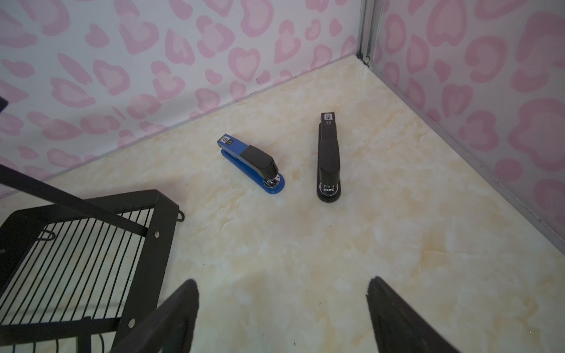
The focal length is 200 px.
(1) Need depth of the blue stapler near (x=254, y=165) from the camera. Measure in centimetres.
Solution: 29.9 centimetres
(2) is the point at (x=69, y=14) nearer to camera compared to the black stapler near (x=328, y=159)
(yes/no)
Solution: No
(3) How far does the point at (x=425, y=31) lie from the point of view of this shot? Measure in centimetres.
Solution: 35.7 centimetres
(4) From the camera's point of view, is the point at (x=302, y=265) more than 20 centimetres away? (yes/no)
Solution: Yes
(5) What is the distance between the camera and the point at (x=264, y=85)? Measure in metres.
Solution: 0.506 metres
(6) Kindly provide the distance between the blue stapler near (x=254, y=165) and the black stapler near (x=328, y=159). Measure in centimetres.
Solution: 11.0 centimetres
